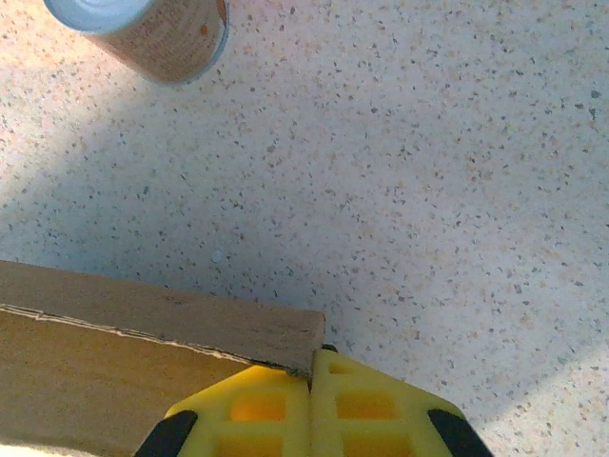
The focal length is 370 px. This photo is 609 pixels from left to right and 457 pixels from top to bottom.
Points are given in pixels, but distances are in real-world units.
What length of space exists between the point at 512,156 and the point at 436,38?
7.7 cm

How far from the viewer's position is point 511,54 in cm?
19.5

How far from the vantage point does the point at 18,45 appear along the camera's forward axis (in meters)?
0.262

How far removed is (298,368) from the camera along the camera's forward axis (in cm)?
7.5

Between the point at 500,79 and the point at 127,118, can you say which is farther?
the point at 127,118

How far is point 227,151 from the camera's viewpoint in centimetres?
22.6

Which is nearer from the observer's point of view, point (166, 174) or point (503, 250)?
point (503, 250)

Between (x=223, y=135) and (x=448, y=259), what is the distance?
14.9 cm

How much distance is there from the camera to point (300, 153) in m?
0.217

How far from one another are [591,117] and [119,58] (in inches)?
9.86

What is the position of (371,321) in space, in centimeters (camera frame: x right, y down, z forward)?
(3.6, 4.9, 20.4)

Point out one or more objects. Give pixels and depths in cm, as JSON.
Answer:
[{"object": "can", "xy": [152, 33], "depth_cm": 18.5}]

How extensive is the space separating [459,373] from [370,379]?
0.145m

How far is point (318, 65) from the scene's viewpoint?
0.217 m

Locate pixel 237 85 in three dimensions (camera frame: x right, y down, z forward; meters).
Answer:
(-0.042, -0.090, 0.226)

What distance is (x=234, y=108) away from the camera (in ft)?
0.742

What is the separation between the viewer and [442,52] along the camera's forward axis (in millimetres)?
203

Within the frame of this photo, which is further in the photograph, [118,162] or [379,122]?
[118,162]
